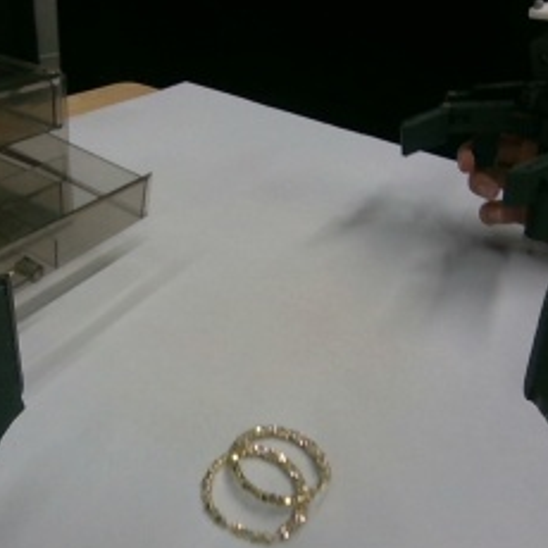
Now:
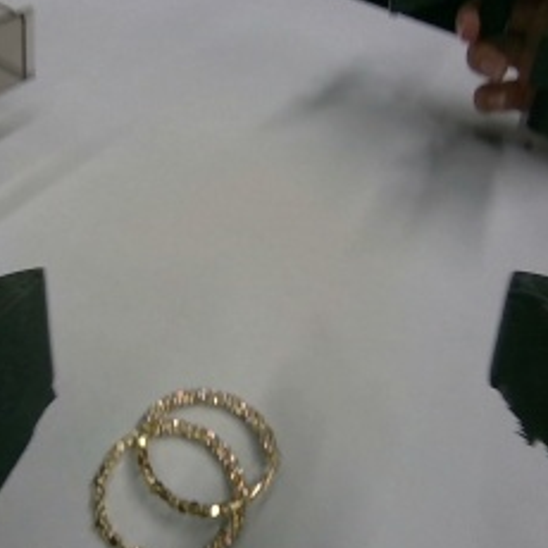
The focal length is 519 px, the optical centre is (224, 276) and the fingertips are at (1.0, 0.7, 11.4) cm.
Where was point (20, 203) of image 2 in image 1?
[137, 302]
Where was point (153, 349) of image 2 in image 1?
[237, 399]
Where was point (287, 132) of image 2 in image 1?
[328, 246]
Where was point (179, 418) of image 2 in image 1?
[258, 444]
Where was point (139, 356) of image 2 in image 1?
[228, 404]
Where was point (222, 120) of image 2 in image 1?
[277, 239]
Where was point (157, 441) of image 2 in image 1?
[244, 458]
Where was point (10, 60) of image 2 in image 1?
[135, 206]
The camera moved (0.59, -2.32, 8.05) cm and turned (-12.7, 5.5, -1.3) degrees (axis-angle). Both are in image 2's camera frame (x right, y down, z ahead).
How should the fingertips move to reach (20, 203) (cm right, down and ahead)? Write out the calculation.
Match in image 1: (137, 302)
Lens distortion: small
Without the rotation = (137, 302) rotated by (12.7, -5.5, 1.3) degrees = (84, 183)
Disparity in x = 84 - 20 = 64 px
Pixels from centre = 84 - 224 = -140 px
Depth = (focal length * move right - pixels from centre * move ahead) / disparity = (519 * 0.59 - (-140) * 8.05) / 64 = (306.21 - (-1127)) / 64 = 1433.21 / 64 = 22.4 cm
Right of the camera = (x - centre x) * depth / focal length = (20 - 224) * 22.4 / 519 = -8.8 cm
Down from the camera = (y - centre y) * depth / focal length = (203 - 276) * 22.4 / 519 = -3.2 cm
Offset = (right, down, depth) - fingertips = (-8.8, -3.2, 22.4) - (1.0, 0.7, 11.4) = (-9.8, -3.9, 11.0) cm
Between the fingers? no
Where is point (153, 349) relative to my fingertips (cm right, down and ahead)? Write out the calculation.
Match in image 1: (237, 399)
Lens distortion: small
Without the rotation = (237, 399) rotated by (12.7, -5.5, 1.3) degrees = (186, 282)
Disparity in y = 282 - 349 = -67 px
Pixels from centre = 282 - 276 = 6 px
Depth = (focal length * move down - pixels from centre * move ahead) / disparity = (519 * (-2.32) - 6 * 8.05) / (-67) = (-1204.08 - 48.3) / (-67) = -1252.38 / (-67) = 18.7 cm
Right of the camera = (x - centre x) * depth / focal length = (153 - 224) * 18.7 / 519 = -2.6 cm
Down from the camera = (y - centre y) * depth / focal length = (349 - 276) * 18.7 / 519 = 2.6 cm
Offset = (right, down, depth) - fingertips = (-2.6, 2.6, 18.7) - (1.0, 0.7, 11.4) = (-3.6, 1.9, 7.3) cm
Between the fingers? no
